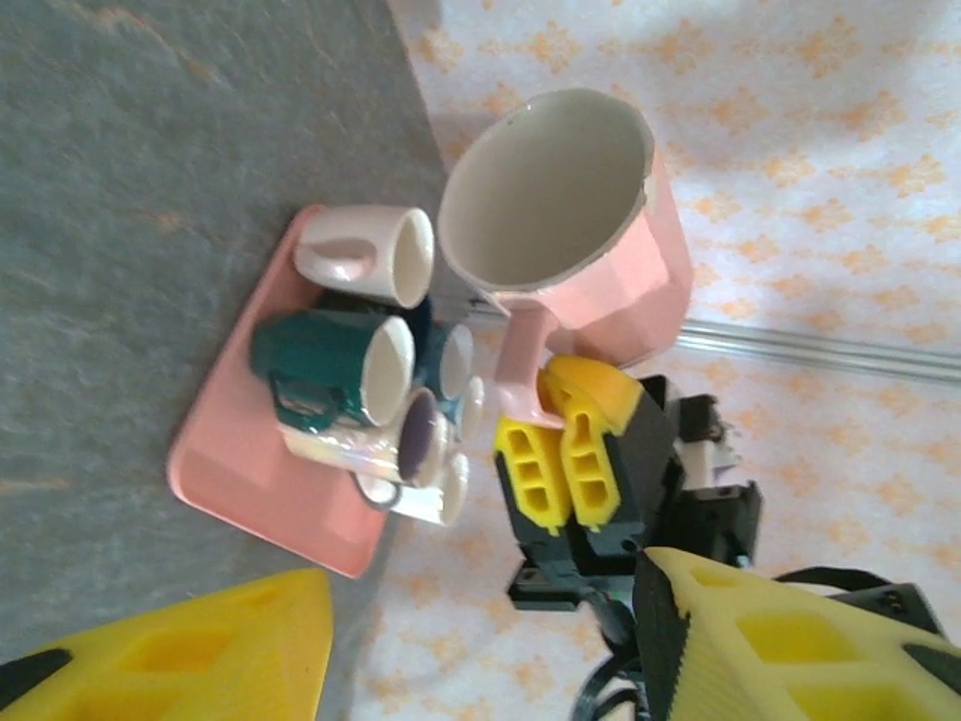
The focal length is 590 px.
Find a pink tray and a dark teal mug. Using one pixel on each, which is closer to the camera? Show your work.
Pink tray: pixel (231, 469), depth ≈ 46.9 cm
Dark teal mug: pixel (332, 367), depth ≈ 42.6 cm
Comparison: 42.6 < 46.9
Answer: dark teal mug
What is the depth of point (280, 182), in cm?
47.2
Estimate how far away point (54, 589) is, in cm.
34.2
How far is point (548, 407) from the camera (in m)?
0.221
